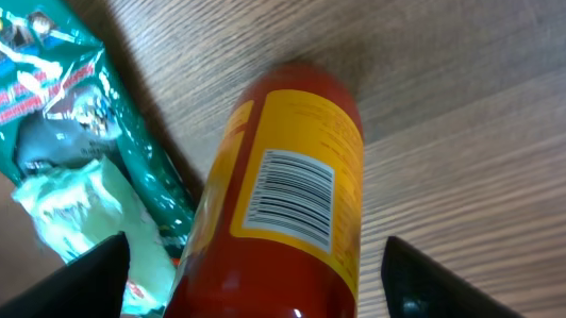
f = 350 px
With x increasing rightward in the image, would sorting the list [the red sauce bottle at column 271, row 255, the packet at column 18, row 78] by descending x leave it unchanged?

Yes.

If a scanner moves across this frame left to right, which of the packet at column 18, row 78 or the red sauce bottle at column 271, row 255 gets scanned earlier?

The packet.

